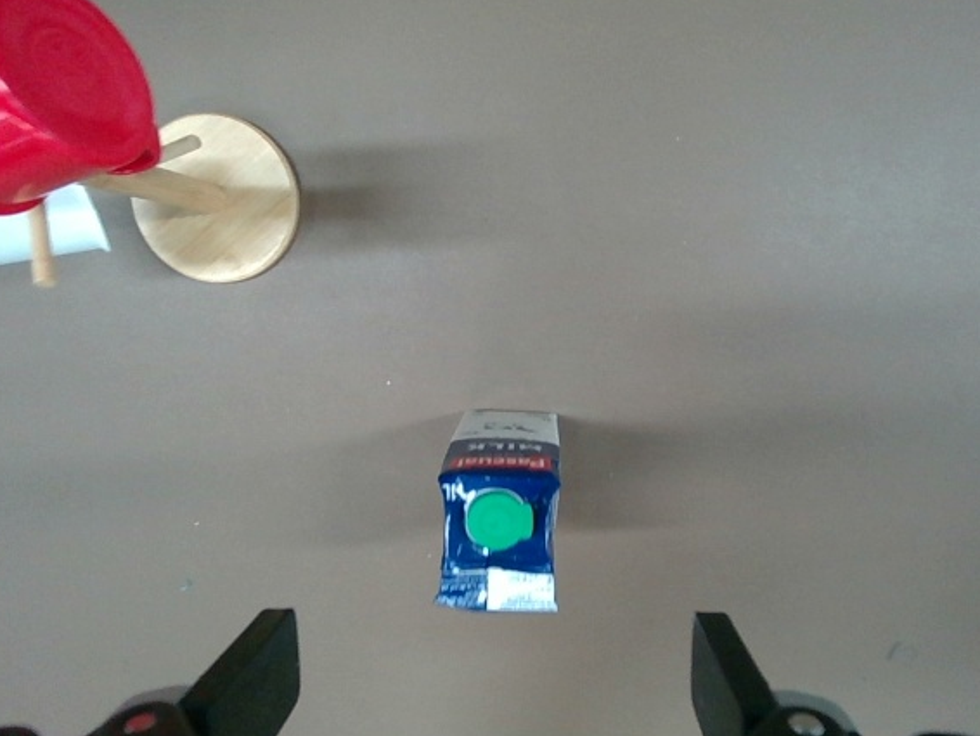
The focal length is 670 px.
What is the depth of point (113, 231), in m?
0.523
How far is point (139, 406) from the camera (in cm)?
54.8
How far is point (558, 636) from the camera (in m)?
0.591
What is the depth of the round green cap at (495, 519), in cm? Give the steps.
Actual span ≈ 3.5 cm
Edge pixels: (466, 519), (532, 519)
Span in the image = 532 - 466 = 66 px
Distance = focal length · actual span / span in the image = 670 · 3.5 / 66 = 35.5 cm
